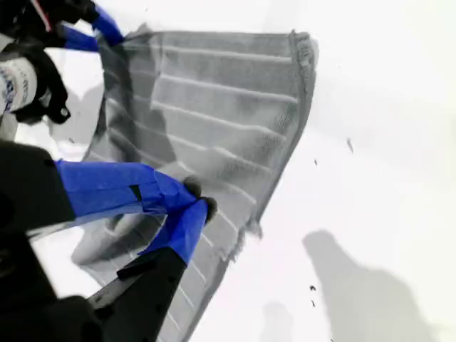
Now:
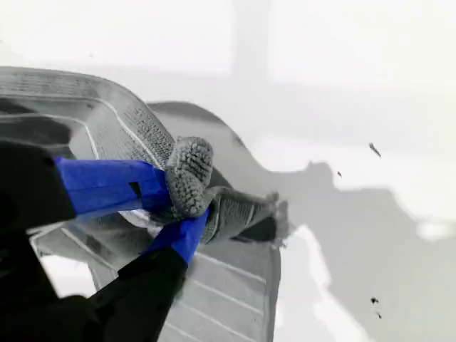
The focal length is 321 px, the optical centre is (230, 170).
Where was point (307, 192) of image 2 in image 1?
[285, 173]
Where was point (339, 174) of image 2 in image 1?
[316, 162]
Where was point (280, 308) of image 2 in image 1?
[232, 272]
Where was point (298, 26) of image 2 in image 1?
[320, 24]
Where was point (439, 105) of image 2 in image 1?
[415, 118]
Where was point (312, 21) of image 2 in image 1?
[332, 23]
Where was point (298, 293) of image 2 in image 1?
[251, 263]
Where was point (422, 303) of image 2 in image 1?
[351, 295]
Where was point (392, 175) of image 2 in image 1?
[359, 173]
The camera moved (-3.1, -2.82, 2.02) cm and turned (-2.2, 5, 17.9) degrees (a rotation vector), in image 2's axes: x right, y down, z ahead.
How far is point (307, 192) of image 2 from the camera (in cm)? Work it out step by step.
In image 1: (285, 173)
Lens distortion: small
Corrected for the turn = (285, 173) rotated by (2.2, -5, -17.9) degrees = (253, 148)
Parallax in x = 253 - 307 = -54 px
Pixels from centre = 253 - 230 = 23 px
Depth = (focal length · move right - pixels from centre · move ahead) / parallax = (321 · (-3.1) - 23 · 2.02) / (-54) = (-995.1 - 46.46) / (-54) = -1041.56 / (-54) = 19.3 cm
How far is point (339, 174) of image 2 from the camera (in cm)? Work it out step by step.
In image 1: (316, 162)
Lens distortion: small
Corrected for the turn = (316, 162) rotated by (2.2, -5, -17.9) degrees = (279, 129)
Parallax in x = 279 - 339 = -60 px
Pixels from centre = 279 - 230 = 49 px
Depth = (focal length · move right - pixels from centre · move ahead) / parallax = (321 · (-3.1) - 49 · 2.02) / (-60) = (-995.1 - 98.98) / (-60) = -1094.08 / (-60) = 18.2 cm
